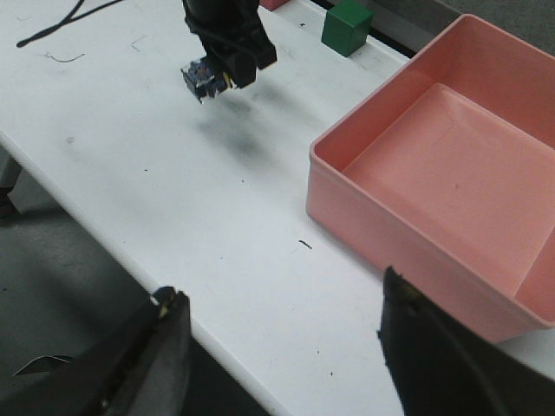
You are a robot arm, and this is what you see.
Estimate how far the pink bin at pixel x=432, y=178 sits to the left or right of the gripper tips.
A. 177 millimeters to the right
B. 177 millimeters to the left
A. 177 millimeters to the right
From the camera, how far is the pink bin at pixel x=432, y=178?
A. 4562 millimeters
B. 2181 millimeters
C. 1043 millimeters
D. 499 millimeters
D. 499 millimeters
